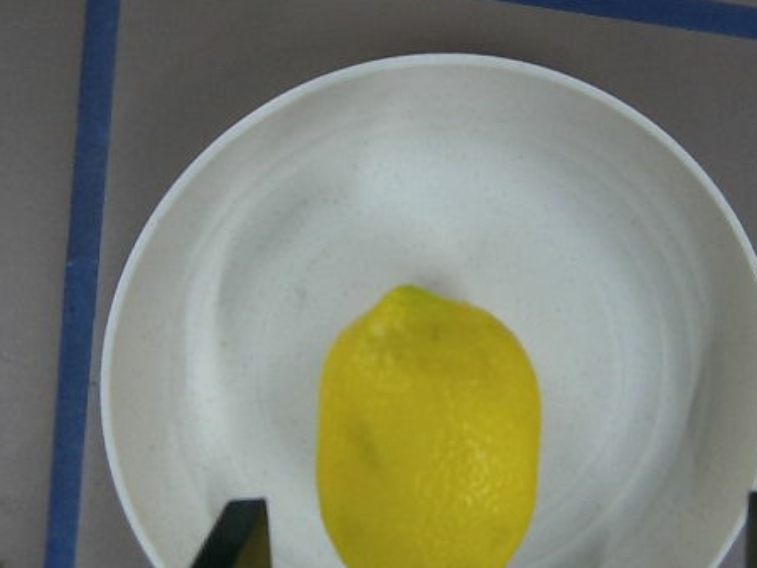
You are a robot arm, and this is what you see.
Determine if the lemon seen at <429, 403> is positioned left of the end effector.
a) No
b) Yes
b) Yes
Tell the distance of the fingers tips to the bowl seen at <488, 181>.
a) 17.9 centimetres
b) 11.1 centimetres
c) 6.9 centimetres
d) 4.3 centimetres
b) 11.1 centimetres
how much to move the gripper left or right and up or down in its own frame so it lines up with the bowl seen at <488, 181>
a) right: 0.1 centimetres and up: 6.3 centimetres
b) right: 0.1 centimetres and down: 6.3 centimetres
a) right: 0.1 centimetres and up: 6.3 centimetres
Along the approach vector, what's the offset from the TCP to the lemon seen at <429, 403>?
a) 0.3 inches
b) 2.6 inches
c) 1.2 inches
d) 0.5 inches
c) 1.2 inches
